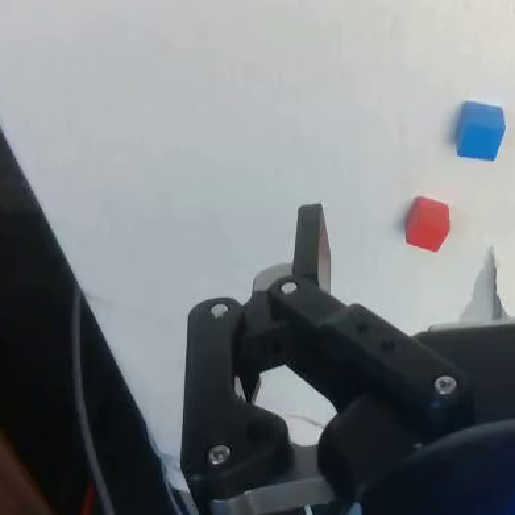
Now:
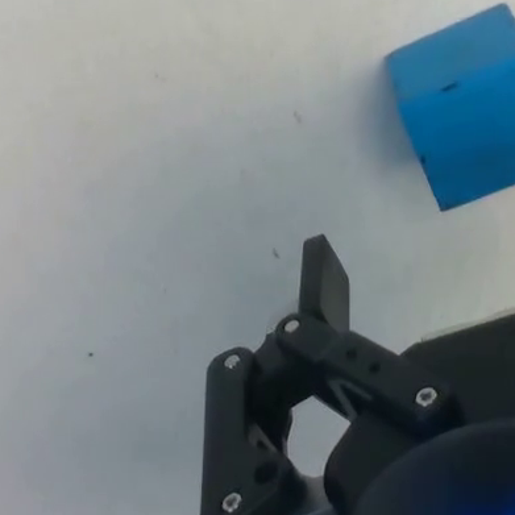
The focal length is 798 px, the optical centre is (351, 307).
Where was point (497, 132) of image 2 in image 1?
out of view
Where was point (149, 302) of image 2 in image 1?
out of view
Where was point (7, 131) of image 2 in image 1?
out of view
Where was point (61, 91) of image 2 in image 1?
out of view
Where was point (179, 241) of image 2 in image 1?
out of view
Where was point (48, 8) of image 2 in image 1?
out of view
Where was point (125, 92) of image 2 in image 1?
out of view
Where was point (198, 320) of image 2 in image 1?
out of view
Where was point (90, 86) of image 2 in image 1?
out of view
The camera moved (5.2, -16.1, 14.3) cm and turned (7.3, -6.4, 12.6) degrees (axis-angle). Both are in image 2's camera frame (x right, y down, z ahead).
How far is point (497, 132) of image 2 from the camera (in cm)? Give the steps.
Match in image 1: out of view, so can't triangulate
Depth ≈ 28.8 cm
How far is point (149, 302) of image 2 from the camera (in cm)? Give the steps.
Match in image 1: out of view, so can't triangulate
Depth ≈ 39.5 cm
